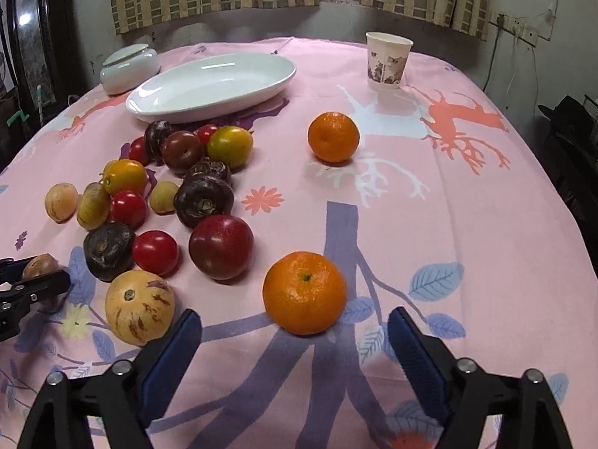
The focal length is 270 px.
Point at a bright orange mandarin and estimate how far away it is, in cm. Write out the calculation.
Pixel: (304, 290)
Edges: (275, 263), (333, 322)
Apparent size = √((333 − 275)² + (322 − 263)²) = 83 px
Physical size ≈ 4.2 cm
Depth = focal length × physical size / apparent size = 270 × 4.2 / 83 = 13.7 cm
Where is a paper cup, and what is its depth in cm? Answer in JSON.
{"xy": [387, 51], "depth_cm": 29.6}
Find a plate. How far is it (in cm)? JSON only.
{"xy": [222, 85], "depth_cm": 35.8}
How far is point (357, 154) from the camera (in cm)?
24.2
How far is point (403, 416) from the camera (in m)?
0.112
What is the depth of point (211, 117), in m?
0.278
